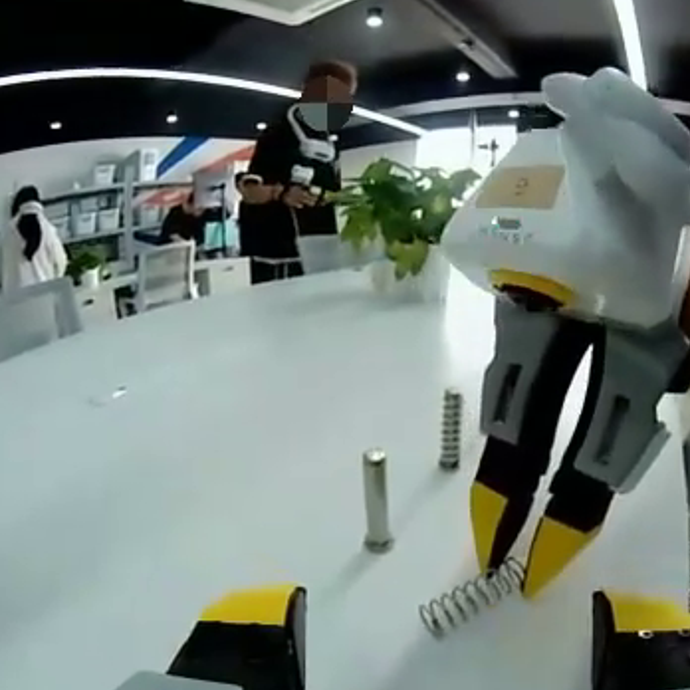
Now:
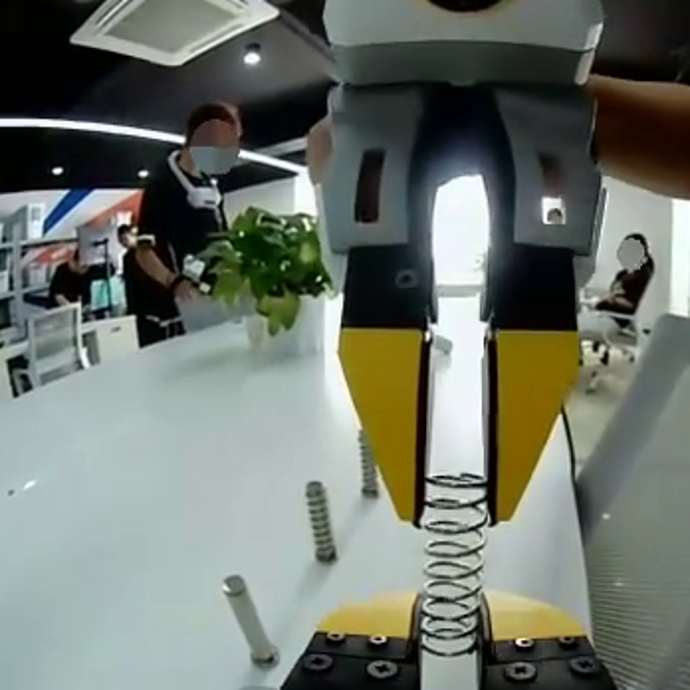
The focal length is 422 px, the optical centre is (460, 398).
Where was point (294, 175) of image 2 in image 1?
[416, 137]
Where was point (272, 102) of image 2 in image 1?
[394, 64]
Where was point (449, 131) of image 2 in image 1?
moved
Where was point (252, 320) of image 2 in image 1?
[378, 265]
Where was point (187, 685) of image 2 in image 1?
[290, 563]
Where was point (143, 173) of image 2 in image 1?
[261, 125]
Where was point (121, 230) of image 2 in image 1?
[239, 177]
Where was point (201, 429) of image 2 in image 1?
[324, 352]
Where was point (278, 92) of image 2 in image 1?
[400, 55]
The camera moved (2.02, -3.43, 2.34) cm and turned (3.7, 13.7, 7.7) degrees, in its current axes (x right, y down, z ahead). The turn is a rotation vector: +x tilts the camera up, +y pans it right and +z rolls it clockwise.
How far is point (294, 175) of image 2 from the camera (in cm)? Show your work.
Same point in image 1: (416, 137)
Lens distortion: too large to triangulate
Depth by eye ≈ 532.5 cm
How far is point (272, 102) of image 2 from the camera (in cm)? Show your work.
Same point in image 1: (394, 64)
Lens distortion: too large to triangulate
Depth by eye ≈ 363.0 cm
